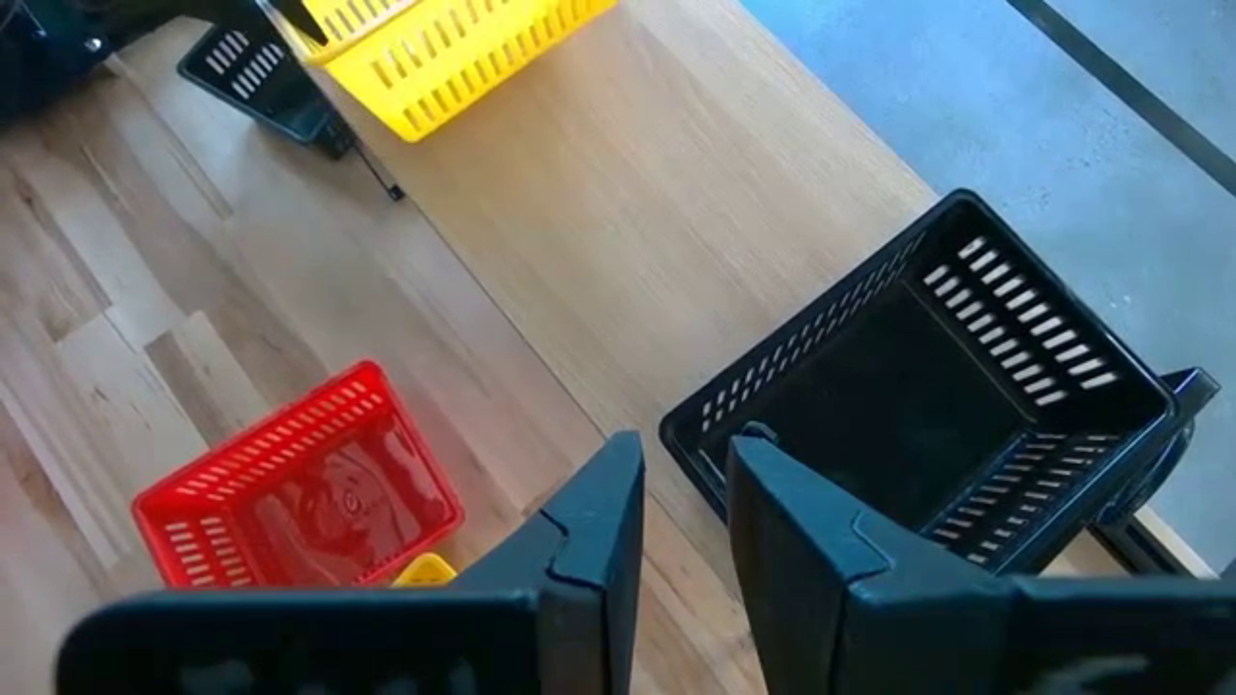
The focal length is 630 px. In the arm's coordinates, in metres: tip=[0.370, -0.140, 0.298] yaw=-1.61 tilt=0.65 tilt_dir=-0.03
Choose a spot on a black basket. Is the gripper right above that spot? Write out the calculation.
Black basket: pixel (947, 385)
Spot straight below the gripper: (649, 512)
Error right in the image ≈ 0.130 m
Error up in the image ≈ 0.051 m
Image right, in the arm's axes = (cos(yaw), sin(yaw)) = (cos(-1.61), sin(-1.61)) = (-0.039, -0.999)
Image up, in the arm's axes = (-sin(yaw), cos(yaw)) = (0.999, -0.039)
Move = error right × image right + error up × image up = 0.130 × (-0.039, -0.999) + 0.051 × (0.999, -0.039) = (0.046, -0.132) m
Target = tip + move = (0.370, -0.140) + (0.046, -0.132) = (0.416, -0.272) m
Length of the move = √(0.046² + (-0.132)²) = 0.140 m
Lined up (within 0.02 m)? 0.140 ≥ 0.02, so no
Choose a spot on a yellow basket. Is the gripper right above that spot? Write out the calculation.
Yellow basket: pixel (418, 55)
Spot straight below the gripper: (649, 512)
Error right in the image ≈ -0.097 m
Error up in the image ≈ 0.172 m
Image right, in the arm's axes = (cos(yaw), sin(yaw)) = (cos(-1.61), sin(-1.61)) = (-0.039, -0.999)
Image up, in the arm's axes = (-sin(yaw), cos(yaw)) = (0.999, -0.039)
Move = error right × image right + error up × image up = -0.097 × (-0.039, -0.999) + 0.172 × (0.999, -0.039) = (0.176, 0.090) m
Target = tip + move = (0.370, -0.140) + (0.176, 0.090) = (0.546, -0.050) m
Length of the move = √(0.176² + 0.090²) = 0.198 m
Lined up (within 0.02 m)? 0.198 ≥ 0.02, so no
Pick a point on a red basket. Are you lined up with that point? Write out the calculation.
Red basket: pixel (315, 502)
Spot straight below the gripper: (649, 512)
Error right in the image ≈ -0.213 m
Error up in the image ≈ 0.005 m
Image right, in the arm's axes = (cos(yaw), sin(yaw)) = (cos(-1.61), sin(-1.61)) = (-0.039, -0.999)
Image up, in the arm's axes = (-sin(yaw), cos(yaw)) = (0.999, -0.039)
Move = error right × image right + error up × image up = -0.213 × (-0.039, -0.999) + 0.005 × (0.999, -0.039) = (0.013, 0.213) m
Target = tip + move = (0.370, -0.140) + (0.013, 0.213) = (0.383, 0.073) m
Length of the move = √(0.013² + 0.213²) = 0.213 m
Lined up (within 0.02 m)? 0.213 ≥ 0.02, so no
